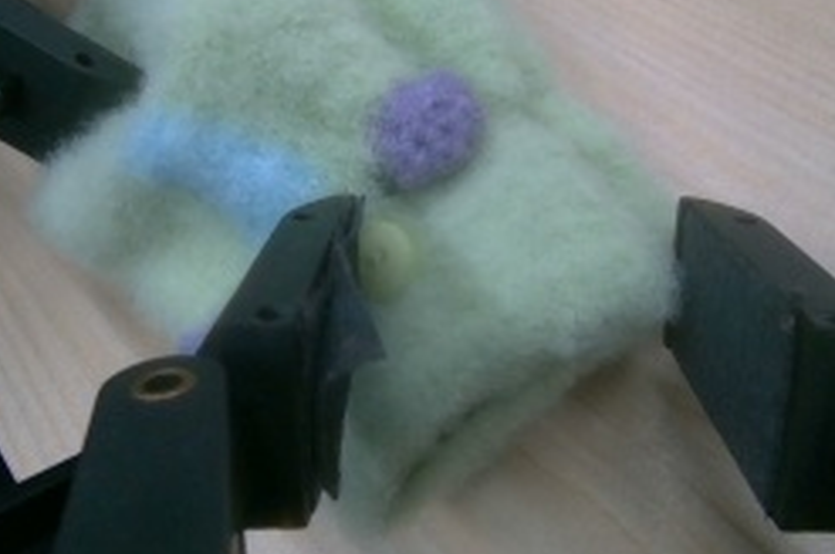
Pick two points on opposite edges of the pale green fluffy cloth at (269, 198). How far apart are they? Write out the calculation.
Actual span ≈ 8.3 cm
Edge pixels: (140, 304), (502, 10)
Apparent span = √((502 - 140)² + (304 - 10)²) = 466 px
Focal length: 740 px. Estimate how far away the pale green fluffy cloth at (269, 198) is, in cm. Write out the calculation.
Depth = focal length · actual span / apparent span = 740 · 8.3 / 466 = 13.2 cm
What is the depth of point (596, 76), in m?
0.146
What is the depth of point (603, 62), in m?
0.147
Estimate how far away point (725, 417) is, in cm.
8.3
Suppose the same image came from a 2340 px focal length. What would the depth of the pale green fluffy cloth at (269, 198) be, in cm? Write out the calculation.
Depth = focal length · actual span / apparent span = 2340 · 8.3 / 466 = 41.7 cm
